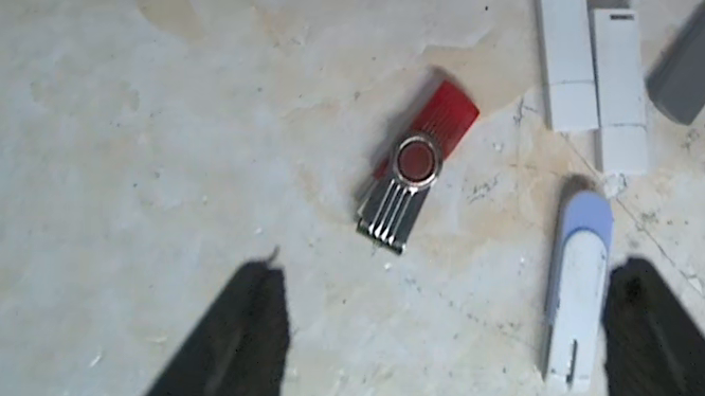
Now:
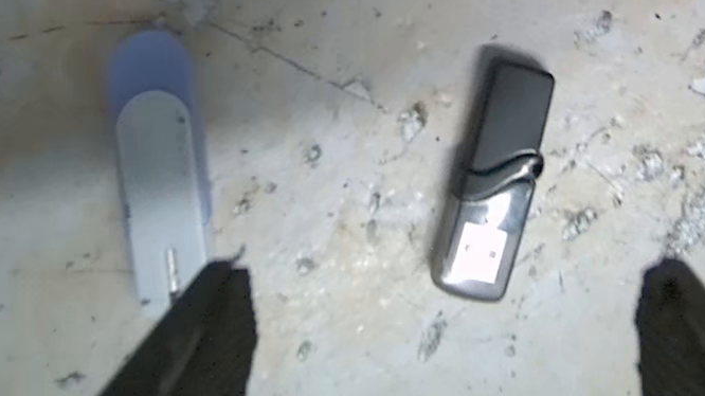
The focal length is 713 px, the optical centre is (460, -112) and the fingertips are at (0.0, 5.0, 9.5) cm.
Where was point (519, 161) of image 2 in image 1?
out of view
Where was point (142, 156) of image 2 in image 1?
[575, 272]
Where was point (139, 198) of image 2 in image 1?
[566, 300]
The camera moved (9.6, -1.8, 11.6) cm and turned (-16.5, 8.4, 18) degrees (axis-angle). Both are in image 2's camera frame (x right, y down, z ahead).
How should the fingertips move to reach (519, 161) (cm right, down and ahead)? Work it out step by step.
Same point in image 1: out of view, so can't triangulate
Estimated depth ≈ 17.4 cm
Right of the camera ≈ 1.4 cm
Down from the camera ≈ 6.2 cm
From the fingertips = (right, down, depth) − fingertips = (1.4, 6.2, 17.4) − (0.0, 5.0, 9.5) = (1.4, 1.2, 7.9) cm
Between the fingers? no
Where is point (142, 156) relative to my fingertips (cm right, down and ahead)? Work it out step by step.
Same point in image 1: (575, 272)
Lens distortion: small
Corrected for the turn = (575, 272) rotated by (16.5, -8.4, -18) degrees = (535, 4)
Disparity in x = 535 − 142 = 393 px
Pixels from centre = 535 − 460 = 75 px
Depth = (focal length × move right − pixels from centre × move ahead) / disparity = (713 × 9.6 − 75 × 11.6) / 393 = (6844.8 − 870) / 393 = 5974.8 / 393 = 15.2 cm
Right of the camera ≈ -6.8 cm
Down from the camera ≈ 5.3 cm
From the fingertips = (right, down, depth) − fingertips = (-6.8, 5.3, 15.2) − (0.0, 5.0, 9.5) = (-6.8, 0.3, 5.7) cm
Between the fingers? no
